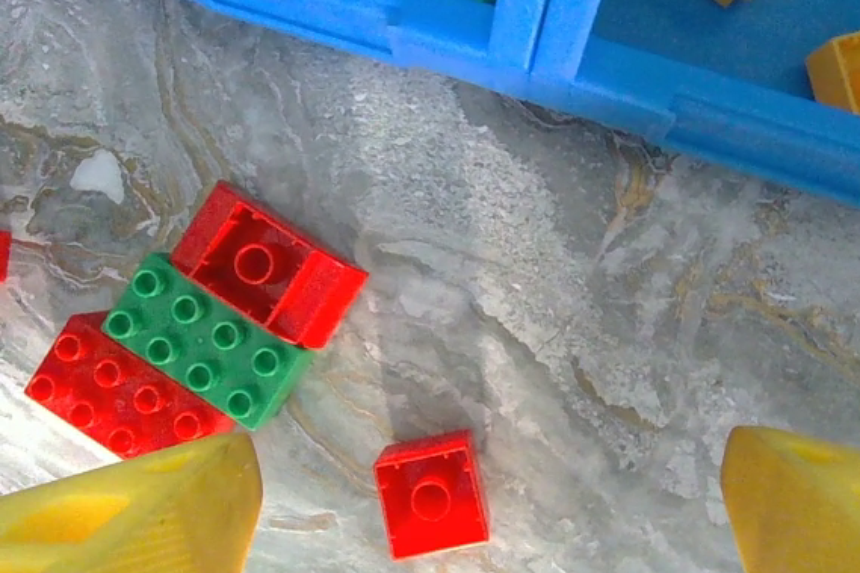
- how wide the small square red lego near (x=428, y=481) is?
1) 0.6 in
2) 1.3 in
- 2
